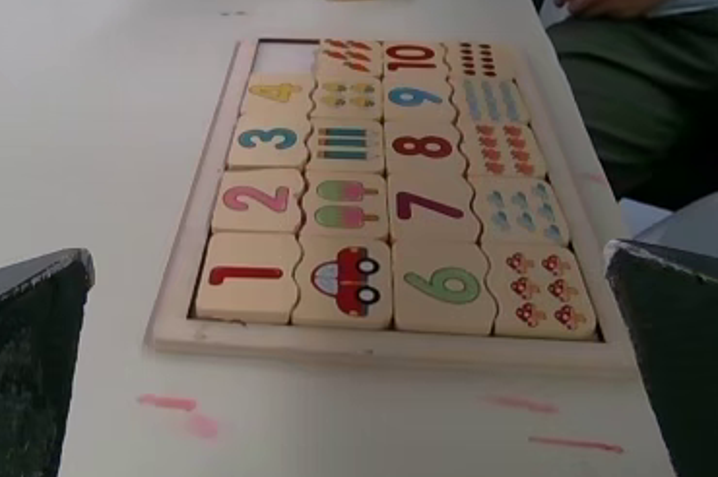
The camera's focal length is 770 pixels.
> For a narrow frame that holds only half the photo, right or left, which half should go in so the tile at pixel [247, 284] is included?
left
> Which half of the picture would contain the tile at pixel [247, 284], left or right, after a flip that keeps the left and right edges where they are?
left
